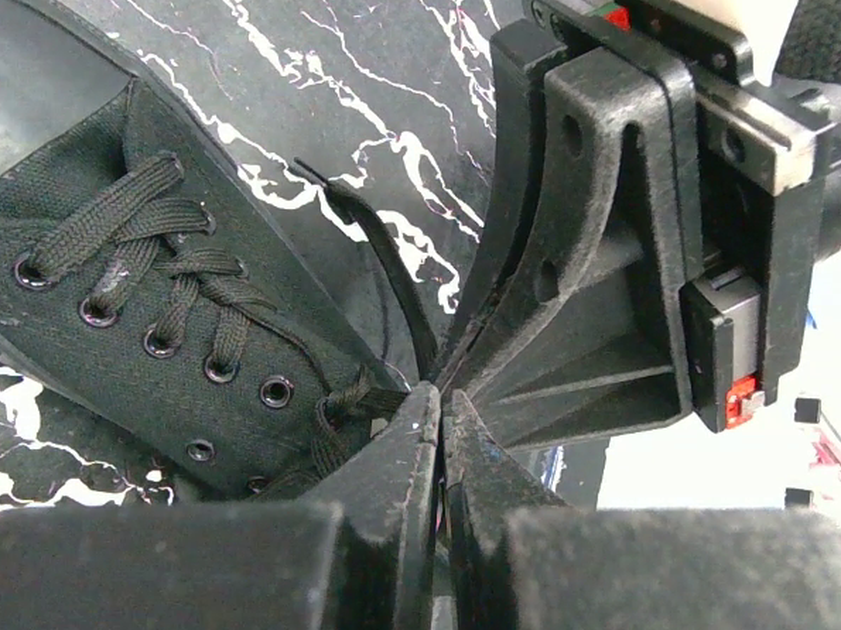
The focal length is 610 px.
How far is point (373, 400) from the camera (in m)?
0.17
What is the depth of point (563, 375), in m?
0.16
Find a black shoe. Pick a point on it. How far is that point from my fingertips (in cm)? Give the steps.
Where the fingertips would meet: pixel (438, 395), depth ≈ 14.9 cm
Black shoe: pixel (69, 230), depth ≈ 14.4 cm
Ahead = object depth - fingertip depth = 14.4 - 14.9 = -0.5 cm
Right of the fingertips ≈ -8.7 cm
Down from the fingertips ≈ -3.9 cm
Distance = √(ahead² + right² + down²) = √((-0.5)² + (-8.7)² + (-3.9)²) = 9.5 cm
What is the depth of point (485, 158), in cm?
32.6
